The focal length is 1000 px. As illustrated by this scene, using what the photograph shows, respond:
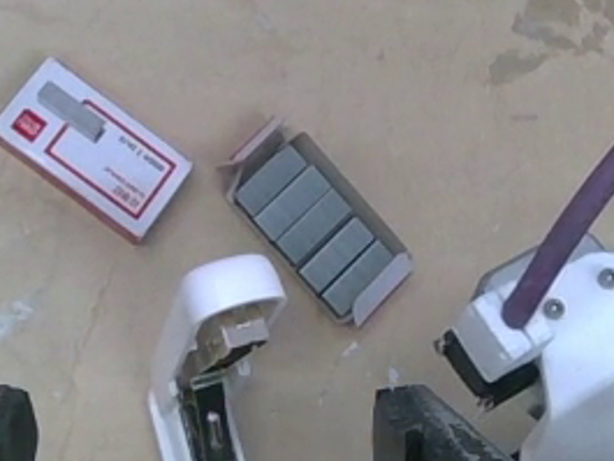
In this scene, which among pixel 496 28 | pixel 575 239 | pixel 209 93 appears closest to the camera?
pixel 575 239

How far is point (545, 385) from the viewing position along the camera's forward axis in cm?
26.2

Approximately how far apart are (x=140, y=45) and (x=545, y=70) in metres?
0.19

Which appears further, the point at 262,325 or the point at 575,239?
the point at 262,325

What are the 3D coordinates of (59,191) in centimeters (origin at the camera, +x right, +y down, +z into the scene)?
(-9.6, -1.5, 37.9)

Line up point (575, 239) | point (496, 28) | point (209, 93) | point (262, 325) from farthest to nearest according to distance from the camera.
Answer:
point (496, 28)
point (209, 93)
point (262, 325)
point (575, 239)

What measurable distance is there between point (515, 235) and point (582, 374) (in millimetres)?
186

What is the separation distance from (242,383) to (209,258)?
0.05m

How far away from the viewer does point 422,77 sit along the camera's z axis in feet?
1.45

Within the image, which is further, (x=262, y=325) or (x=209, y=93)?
(x=209, y=93)

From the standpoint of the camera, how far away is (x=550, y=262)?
10.26 inches

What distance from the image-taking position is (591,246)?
0.29 m

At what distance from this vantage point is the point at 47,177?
0.38m

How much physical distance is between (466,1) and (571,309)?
0.739ft

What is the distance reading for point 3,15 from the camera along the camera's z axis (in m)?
0.38

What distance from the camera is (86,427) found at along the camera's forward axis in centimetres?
36.9

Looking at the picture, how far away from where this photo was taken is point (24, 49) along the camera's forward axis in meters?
0.38

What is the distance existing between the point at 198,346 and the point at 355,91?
16.4cm

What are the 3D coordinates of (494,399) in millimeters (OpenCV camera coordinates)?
(50, 46, 270)

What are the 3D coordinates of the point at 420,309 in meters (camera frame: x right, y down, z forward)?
(0.047, 0.033, 0.423)

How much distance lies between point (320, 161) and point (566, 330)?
0.547 feet

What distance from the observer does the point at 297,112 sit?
1.372ft

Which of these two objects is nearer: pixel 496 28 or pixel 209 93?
pixel 209 93
